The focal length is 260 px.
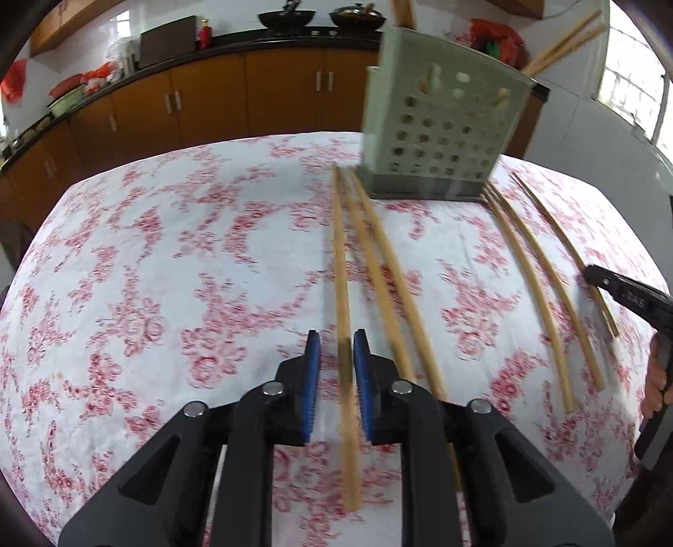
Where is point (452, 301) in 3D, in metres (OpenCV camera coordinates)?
(0.073, 0.017, 0.149)

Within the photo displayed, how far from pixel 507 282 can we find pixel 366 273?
0.11m

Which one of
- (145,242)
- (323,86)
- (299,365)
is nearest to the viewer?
(299,365)

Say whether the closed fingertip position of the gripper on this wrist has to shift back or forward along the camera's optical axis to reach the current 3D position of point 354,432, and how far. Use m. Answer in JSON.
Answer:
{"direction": "back", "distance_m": 0.030}

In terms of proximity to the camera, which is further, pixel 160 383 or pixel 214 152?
pixel 214 152

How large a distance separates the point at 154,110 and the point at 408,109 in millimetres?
1376

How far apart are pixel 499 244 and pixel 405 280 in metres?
0.10

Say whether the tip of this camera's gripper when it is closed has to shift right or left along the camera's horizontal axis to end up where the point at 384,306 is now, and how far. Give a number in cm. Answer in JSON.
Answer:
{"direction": "right", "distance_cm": 2.7}

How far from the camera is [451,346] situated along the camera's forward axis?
0.428ft

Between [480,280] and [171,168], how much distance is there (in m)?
0.31

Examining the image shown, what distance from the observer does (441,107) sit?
14.7 cm

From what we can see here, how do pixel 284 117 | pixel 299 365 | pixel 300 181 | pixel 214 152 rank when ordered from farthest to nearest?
pixel 284 117 > pixel 214 152 > pixel 300 181 > pixel 299 365

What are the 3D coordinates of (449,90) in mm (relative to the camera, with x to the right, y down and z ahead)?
(79, -127, 135)

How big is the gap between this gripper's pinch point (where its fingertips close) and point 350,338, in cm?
0.8

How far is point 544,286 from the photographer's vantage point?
164 millimetres

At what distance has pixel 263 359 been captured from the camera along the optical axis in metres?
0.12

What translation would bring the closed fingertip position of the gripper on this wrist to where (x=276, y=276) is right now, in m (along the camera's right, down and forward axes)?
(-0.035, -0.033, 0.022)

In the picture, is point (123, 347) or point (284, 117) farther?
point (284, 117)

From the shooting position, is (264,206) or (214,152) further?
(214,152)

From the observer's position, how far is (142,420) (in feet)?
0.29

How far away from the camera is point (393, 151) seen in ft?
0.59

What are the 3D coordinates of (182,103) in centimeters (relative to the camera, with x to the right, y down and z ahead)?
(-74.3, -82.1, 89.1)

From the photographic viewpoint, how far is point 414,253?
0.565ft

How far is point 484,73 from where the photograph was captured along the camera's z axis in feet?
0.39

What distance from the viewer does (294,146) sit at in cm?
25.7

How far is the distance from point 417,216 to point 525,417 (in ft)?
0.55

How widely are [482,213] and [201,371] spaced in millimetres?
255
